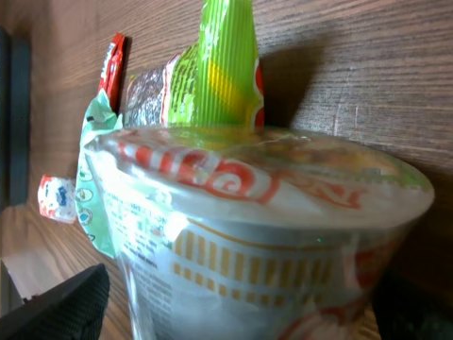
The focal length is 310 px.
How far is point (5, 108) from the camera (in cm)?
53.7
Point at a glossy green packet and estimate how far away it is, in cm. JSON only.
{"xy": [202, 91], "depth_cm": 12.4}
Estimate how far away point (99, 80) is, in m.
0.32
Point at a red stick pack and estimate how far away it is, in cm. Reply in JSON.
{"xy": [114, 58], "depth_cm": 27.4}
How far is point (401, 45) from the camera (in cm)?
11.2
